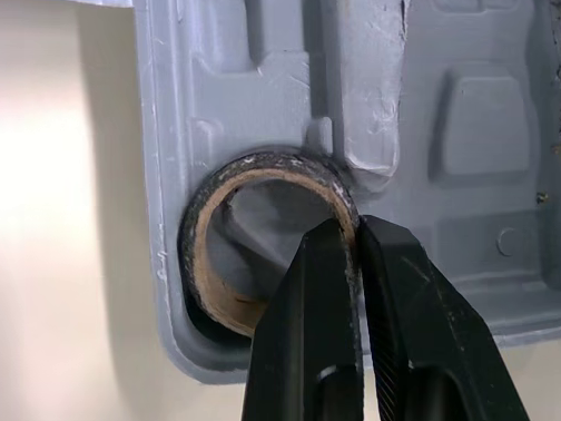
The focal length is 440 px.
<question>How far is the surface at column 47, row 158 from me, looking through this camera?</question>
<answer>11.6 cm</answer>
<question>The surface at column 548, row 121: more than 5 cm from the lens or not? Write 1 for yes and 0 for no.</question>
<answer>1</answer>
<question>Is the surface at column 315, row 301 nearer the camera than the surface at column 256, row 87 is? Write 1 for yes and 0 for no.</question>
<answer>1</answer>
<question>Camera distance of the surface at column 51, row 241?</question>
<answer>11.8 cm</answer>
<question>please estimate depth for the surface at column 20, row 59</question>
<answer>11.3 cm</answer>
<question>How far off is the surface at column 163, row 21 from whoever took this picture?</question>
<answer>10.5 cm</answer>
